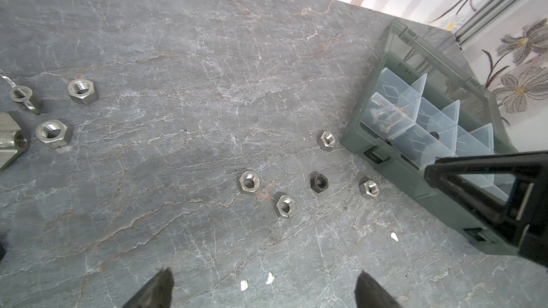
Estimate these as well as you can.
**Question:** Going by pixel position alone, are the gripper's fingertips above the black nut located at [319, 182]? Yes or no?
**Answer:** no

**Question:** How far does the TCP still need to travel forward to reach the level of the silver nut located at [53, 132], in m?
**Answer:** 0.150

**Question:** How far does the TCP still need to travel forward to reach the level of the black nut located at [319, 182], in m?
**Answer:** 0.188

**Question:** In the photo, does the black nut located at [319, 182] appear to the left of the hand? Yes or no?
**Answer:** no

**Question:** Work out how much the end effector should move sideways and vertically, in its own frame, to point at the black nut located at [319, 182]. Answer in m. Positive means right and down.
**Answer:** 0.079, 0.068

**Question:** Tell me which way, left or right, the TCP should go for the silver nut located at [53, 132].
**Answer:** left

